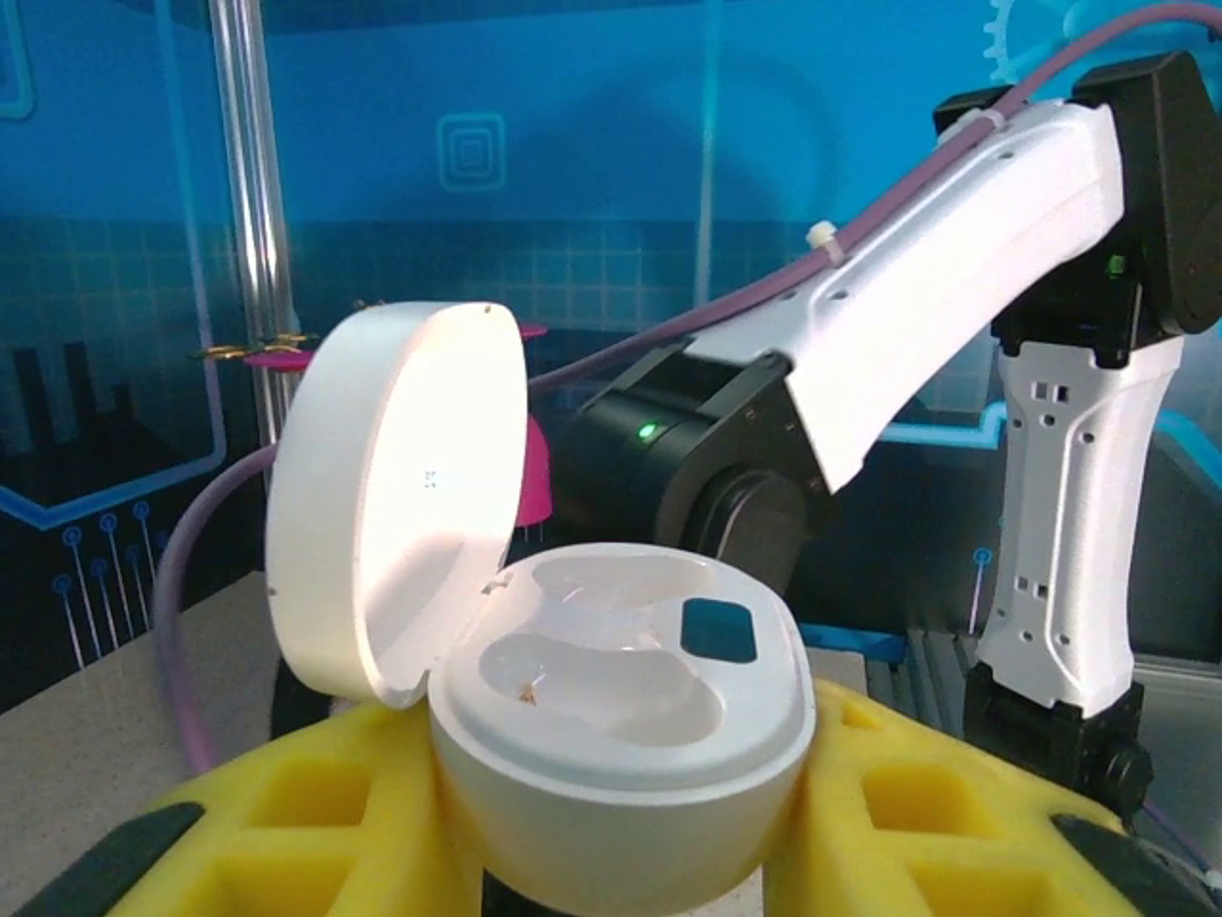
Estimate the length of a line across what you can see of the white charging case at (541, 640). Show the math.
Actual size ≈ 6.2 cm
Edge pixels: (300, 385), (756, 867)
Size in pixels = sqrt((756 - 300)^2 + (867 - 385)^2) = 664 px
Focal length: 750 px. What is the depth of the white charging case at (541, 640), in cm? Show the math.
Depth = focal length * actual size / size in pixels = 750 * 6.2 / 664 = 7.0 cm
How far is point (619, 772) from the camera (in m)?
0.061
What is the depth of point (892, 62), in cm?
64.8
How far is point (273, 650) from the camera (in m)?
0.717
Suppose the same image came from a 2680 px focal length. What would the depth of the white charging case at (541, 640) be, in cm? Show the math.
Depth = focal length * actual size / size in pixels = 2680 * 6.2 / 664 = 25.0 cm
